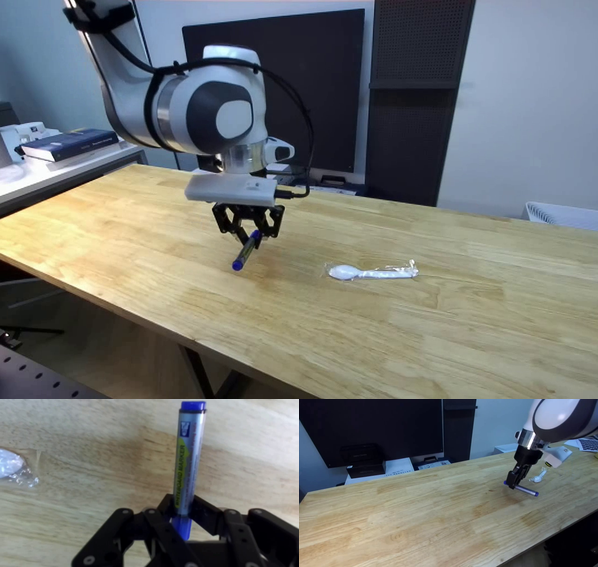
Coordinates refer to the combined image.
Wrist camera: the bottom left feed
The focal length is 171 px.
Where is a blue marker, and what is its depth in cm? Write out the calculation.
Position in the image: (188, 464)
Opposite edges: (174, 468), (197, 471)
Apparent size = √((197 − 174)² + (471 − 468)²) = 23 px
True size ≈ 1.7 cm
Distance = focal length × true size / apparent size = 171 × 1.7 / 23 = 12.6 cm
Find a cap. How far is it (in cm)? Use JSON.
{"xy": [182, 528], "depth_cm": 9.8}
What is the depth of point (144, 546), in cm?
12.1
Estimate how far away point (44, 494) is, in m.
0.187
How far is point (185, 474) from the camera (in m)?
0.131
